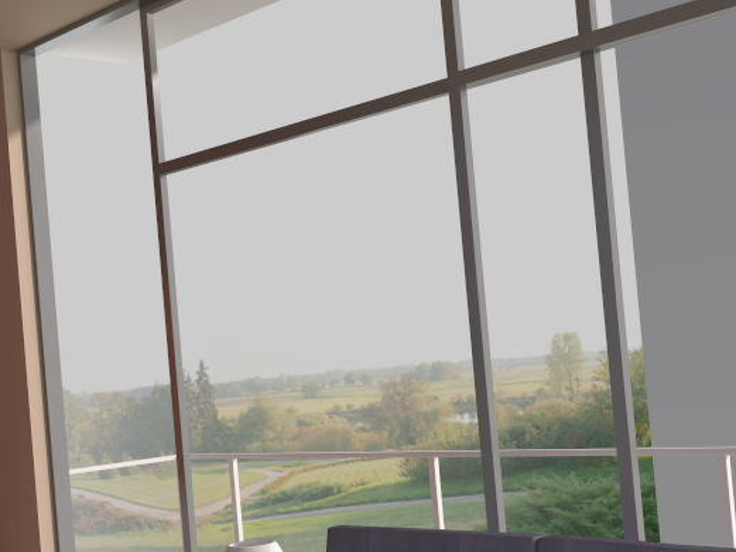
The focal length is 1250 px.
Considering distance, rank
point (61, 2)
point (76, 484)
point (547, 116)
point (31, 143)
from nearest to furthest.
1. point (61, 2)
2. point (31, 143)
3. point (76, 484)
4. point (547, 116)

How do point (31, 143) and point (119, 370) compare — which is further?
point (119, 370)

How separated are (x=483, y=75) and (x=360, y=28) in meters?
19.9

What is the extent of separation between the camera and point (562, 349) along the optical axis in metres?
23.6

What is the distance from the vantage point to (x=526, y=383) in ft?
76.9

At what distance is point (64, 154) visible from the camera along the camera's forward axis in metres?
22.8

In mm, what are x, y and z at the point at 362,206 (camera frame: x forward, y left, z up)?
(23371, 111, 1278)

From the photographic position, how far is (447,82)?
169 inches

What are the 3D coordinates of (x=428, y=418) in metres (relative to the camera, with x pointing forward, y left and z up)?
(23.20, -1.12, -2.65)

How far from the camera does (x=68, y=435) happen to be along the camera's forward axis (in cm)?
2242

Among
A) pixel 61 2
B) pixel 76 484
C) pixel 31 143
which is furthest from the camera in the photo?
pixel 76 484

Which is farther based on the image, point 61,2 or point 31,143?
point 31,143

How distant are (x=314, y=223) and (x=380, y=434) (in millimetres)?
4080

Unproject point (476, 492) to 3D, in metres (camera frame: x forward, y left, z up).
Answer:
(23.20, -2.01, -4.01)

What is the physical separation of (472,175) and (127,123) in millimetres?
19531

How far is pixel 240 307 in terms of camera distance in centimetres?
2297

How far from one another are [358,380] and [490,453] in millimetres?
19033

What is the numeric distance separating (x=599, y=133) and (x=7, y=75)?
333 cm

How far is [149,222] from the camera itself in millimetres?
22895

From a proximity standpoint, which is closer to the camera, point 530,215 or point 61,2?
point 61,2

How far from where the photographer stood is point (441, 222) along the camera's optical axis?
23518 millimetres

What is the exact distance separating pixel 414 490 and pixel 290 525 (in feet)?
7.83

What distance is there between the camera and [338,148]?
23.4m
